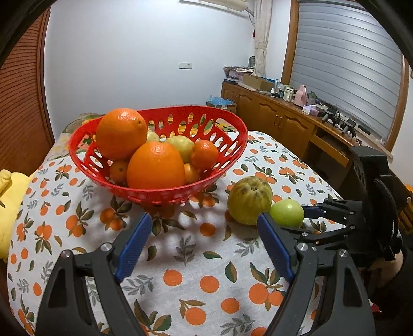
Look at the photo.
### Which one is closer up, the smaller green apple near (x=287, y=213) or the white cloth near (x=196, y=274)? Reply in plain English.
Between the white cloth near (x=196, y=274) and the smaller green apple near (x=287, y=213), the nearer to the camera turns out to be the white cloth.

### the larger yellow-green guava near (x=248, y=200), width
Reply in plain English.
The estimated width of the larger yellow-green guava near (x=248, y=200) is 55 millimeters.

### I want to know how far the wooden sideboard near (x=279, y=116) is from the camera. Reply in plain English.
The distance from the camera to the wooden sideboard near (x=279, y=116) is 1355 millimeters.

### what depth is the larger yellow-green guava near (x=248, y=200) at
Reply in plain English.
The range from the camera to the larger yellow-green guava near (x=248, y=200) is 175 millimeters.

